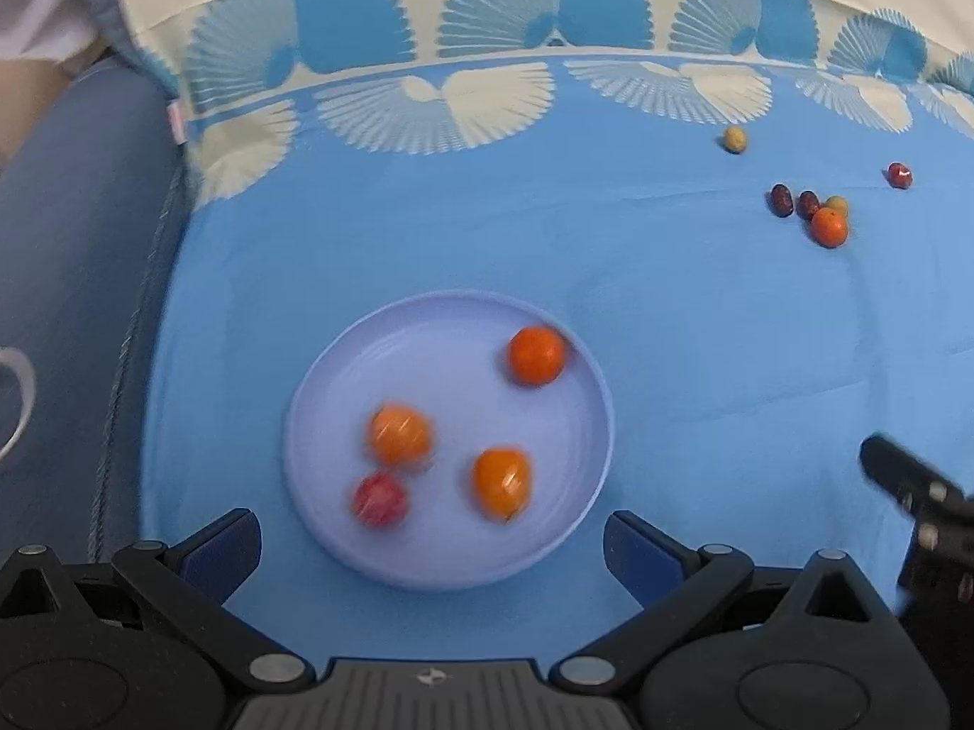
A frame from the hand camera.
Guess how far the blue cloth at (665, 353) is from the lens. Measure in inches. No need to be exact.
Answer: Around 14 in.
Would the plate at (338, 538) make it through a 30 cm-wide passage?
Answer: yes
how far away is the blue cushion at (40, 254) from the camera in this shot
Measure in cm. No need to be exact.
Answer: 31 cm or so.
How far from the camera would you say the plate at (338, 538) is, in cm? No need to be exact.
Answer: Roughly 30 cm from the viewpoint.
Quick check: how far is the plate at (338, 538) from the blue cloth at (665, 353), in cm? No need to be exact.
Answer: About 25 cm, straight-line.
